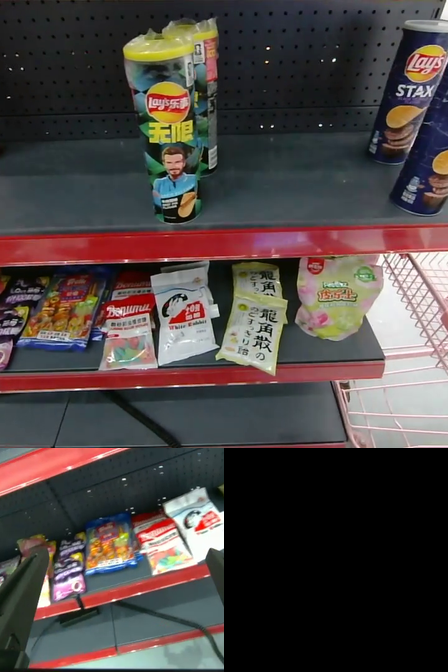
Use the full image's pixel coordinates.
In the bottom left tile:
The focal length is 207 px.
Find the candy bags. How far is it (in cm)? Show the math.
Location: (107, 544)
Edges: (85, 550), (136, 537)
Apparent size = √((136 − 85)² + (550 − 537)²) = 53 px
True size ≈ 17.0 cm
Depth = focal length × true size / apparent size = 207 × 17.0 / 53 = 66.4 cm
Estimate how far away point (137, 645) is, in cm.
85.1
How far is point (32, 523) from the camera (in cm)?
73.1
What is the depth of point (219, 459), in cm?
63.1
